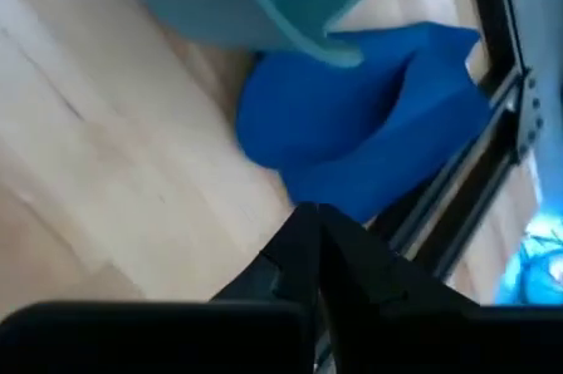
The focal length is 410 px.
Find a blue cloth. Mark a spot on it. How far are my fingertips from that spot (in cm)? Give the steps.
Where the fingertips would meet: at (318, 219), depth ≈ 10.9 cm
Blue cloth: at (361, 111), depth ≈ 22.5 cm
Ahead = object depth − fingertip depth = 22.5 − 10.9 = 11.6 cm
Right of the fingertips ≈ 3.5 cm
Down from the fingertips ≈ -4.0 cm
Distance = √(ahead² + right² + down²) = √(11.6² + 3.5² + (-4.0)²) = 12.8 cm
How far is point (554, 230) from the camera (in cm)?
305.4
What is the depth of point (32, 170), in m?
0.14
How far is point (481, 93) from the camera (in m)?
0.31
